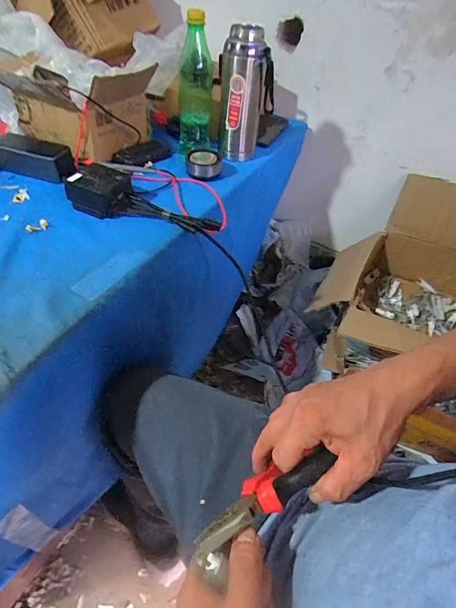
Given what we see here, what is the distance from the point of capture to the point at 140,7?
0.872 metres

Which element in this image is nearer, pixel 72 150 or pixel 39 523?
pixel 39 523

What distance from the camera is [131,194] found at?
0.585m

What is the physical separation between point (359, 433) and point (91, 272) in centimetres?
38.4

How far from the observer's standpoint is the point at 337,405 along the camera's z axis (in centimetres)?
29.1

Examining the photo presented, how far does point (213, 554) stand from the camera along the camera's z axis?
0.266 m

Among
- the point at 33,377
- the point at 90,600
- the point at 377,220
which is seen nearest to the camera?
the point at 33,377

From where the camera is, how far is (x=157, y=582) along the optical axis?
765 millimetres

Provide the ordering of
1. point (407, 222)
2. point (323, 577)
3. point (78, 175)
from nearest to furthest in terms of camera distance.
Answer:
point (323, 577), point (78, 175), point (407, 222)

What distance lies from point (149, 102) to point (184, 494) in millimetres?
744

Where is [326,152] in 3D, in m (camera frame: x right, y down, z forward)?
(0.249, -0.384, 0.932)

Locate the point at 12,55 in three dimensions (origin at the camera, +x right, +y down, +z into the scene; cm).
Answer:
(-43.3, -49.9, 73.8)

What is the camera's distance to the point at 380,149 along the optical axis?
2.945ft

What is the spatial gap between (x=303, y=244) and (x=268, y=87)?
18.55 inches

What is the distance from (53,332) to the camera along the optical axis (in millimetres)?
424

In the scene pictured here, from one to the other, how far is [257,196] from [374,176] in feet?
1.064

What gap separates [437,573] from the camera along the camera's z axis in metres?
0.215

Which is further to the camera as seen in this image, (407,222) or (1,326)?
(407,222)

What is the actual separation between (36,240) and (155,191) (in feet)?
0.716

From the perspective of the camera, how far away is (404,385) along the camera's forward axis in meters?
0.290

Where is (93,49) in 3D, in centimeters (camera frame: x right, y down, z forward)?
(-29.9, -56.7, 81.9)

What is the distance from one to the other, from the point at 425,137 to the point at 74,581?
121.7 cm

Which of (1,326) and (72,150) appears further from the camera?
(72,150)
